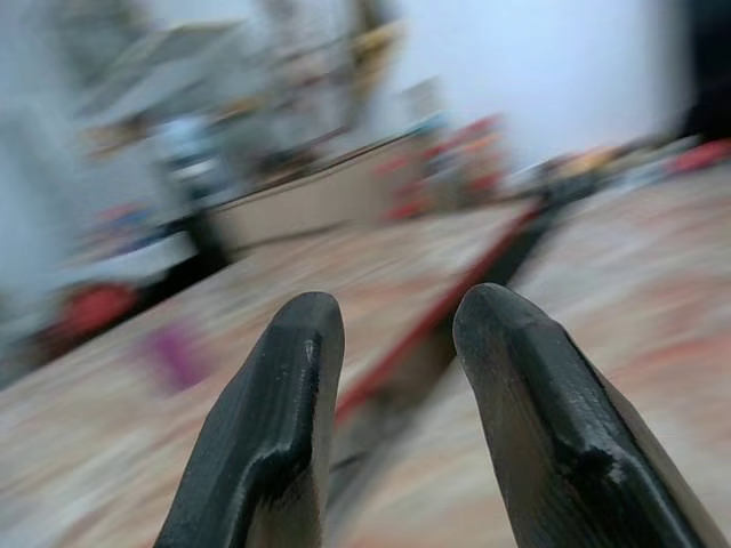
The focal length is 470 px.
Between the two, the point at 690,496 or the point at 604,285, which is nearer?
the point at 690,496

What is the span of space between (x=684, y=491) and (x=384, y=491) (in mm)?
254

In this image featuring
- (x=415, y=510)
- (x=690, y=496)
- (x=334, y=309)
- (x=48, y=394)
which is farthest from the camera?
(x=48, y=394)

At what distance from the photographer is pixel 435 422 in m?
0.339

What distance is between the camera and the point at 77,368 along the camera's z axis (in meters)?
0.832

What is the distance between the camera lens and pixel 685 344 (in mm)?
340

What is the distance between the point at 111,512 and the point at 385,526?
0.772ft

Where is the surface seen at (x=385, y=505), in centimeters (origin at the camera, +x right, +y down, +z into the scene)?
(0.8, 13.7, 27.6)

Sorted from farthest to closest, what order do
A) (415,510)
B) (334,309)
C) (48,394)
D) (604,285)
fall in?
(48,394), (604,285), (415,510), (334,309)

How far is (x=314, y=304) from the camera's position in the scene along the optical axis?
90 millimetres

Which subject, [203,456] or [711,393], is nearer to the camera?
[203,456]

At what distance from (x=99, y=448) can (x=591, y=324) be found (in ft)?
1.596

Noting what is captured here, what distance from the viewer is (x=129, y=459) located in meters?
0.423

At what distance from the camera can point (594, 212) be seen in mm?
778

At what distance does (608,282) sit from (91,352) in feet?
2.862

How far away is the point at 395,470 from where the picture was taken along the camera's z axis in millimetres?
303

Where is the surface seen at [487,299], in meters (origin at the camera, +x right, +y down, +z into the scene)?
(0.022, 0.004, 0.090)

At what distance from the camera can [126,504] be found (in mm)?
360

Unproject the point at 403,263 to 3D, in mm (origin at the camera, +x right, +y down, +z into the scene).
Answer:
(54, -23, 800)

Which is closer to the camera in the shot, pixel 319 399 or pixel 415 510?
pixel 319 399

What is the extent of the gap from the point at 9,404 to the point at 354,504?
31.36 inches

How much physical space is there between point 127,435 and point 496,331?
1.642ft

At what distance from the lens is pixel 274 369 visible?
6.7 centimetres
